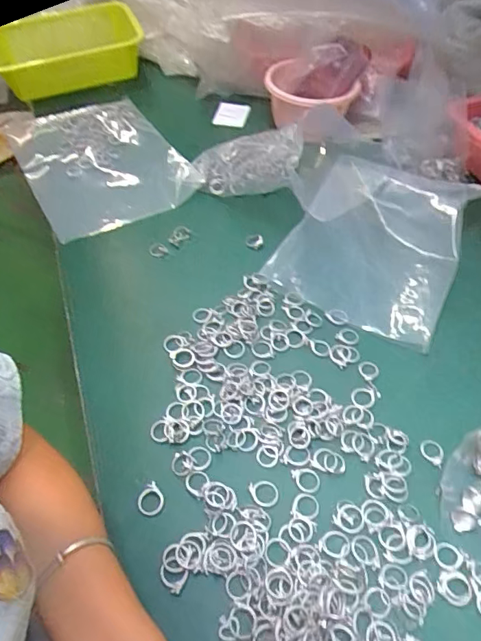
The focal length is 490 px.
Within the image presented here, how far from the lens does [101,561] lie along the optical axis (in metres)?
0.345

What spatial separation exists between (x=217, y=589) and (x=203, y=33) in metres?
0.907

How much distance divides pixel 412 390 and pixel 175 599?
308 millimetres

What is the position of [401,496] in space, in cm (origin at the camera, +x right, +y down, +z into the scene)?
(14.6, 15.9, 44.1)

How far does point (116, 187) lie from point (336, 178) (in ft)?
1.096

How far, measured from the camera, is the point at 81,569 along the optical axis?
0.335m

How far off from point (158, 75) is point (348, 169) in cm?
55.5

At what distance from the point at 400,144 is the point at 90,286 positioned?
21.30 inches

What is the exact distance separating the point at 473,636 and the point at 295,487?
0.569 ft

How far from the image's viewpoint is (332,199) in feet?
2.113

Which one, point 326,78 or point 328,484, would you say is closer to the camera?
point 328,484

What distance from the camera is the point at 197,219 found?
69.1 cm

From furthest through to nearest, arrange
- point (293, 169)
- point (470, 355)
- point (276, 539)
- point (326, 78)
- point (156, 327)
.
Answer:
point (326, 78) → point (293, 169) → point (156, 327) → point (470, 355) → point (276, 539)

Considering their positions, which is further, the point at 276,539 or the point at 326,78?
the point at 326,78

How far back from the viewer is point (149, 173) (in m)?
0.772

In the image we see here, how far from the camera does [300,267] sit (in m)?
0.621

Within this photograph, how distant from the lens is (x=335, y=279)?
60.9cm

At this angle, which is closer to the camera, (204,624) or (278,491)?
(204,624)

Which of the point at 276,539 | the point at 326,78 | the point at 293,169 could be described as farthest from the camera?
the point at 326,78

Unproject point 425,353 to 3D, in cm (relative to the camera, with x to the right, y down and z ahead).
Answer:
(20.7, 3.6, 54.5)

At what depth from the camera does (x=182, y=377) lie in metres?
0.519

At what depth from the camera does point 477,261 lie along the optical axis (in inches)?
24.86

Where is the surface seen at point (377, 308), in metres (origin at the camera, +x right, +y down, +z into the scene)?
(0.164, -0.014, 0.584)
